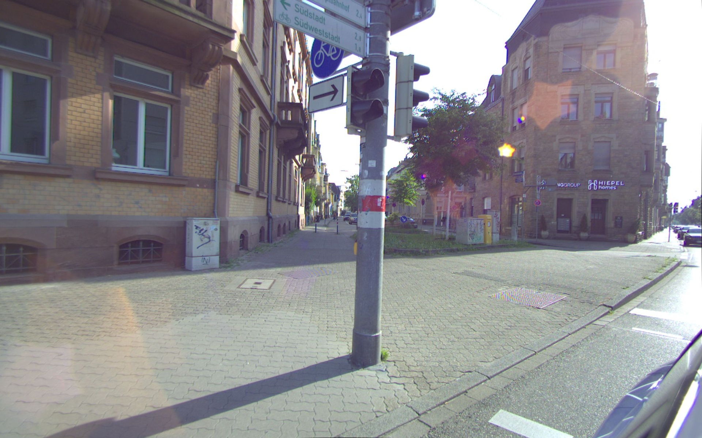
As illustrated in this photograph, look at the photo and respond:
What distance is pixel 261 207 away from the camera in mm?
13039

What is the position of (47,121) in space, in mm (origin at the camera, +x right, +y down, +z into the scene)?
(-5048, -1525, 6139)

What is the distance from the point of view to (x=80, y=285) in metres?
5.74

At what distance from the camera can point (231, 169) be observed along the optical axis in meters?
8.75

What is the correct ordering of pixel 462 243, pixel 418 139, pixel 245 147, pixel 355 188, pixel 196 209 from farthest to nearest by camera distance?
1. pixel 355 188
2. pixel 418 139
3. pixel 462 243
4. pixel 245 147
5. pixel 196 209

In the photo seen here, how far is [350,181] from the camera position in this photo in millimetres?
77144

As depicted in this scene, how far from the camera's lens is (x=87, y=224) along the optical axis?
6.40 metres

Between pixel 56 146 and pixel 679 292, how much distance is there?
12046mm

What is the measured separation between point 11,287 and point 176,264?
2576 mm

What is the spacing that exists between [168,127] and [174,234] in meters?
2.21

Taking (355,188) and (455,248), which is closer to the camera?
(455,248)

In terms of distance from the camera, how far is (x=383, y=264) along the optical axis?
9.16m

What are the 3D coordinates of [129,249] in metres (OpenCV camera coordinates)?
(-4.21, 0.64, 7.04)

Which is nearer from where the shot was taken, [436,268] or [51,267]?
[51,267]

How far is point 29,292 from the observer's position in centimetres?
527

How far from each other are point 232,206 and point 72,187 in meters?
3.28

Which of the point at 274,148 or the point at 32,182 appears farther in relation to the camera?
the point at 274,148

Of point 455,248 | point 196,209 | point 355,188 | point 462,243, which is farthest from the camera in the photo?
point 355,188

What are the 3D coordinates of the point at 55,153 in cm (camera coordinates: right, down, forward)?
(-491, -99, 613)

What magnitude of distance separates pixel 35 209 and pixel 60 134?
1.26 meters

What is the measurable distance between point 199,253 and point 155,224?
994mm

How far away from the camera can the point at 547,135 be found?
90.1ft

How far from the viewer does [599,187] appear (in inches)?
1044
